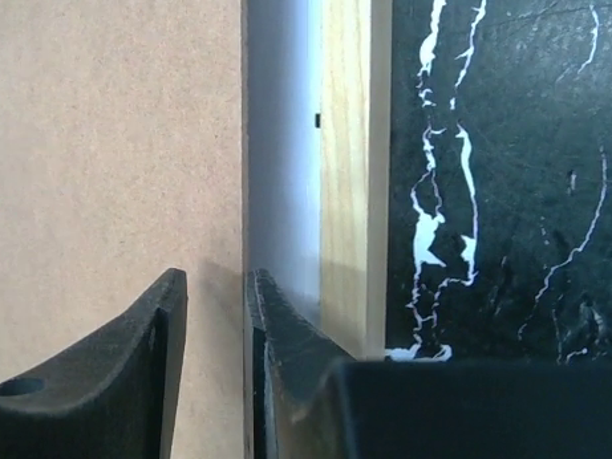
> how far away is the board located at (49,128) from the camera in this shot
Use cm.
23.6
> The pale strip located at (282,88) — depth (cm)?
18.4
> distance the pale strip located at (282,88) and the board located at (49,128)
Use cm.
11.4
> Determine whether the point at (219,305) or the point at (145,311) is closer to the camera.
point at (145,311)
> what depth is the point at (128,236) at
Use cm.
22.0
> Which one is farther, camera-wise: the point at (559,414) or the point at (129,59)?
point at (129,59)
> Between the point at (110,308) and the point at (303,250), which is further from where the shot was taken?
point at (110,308)
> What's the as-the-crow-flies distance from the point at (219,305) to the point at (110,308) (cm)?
6.2
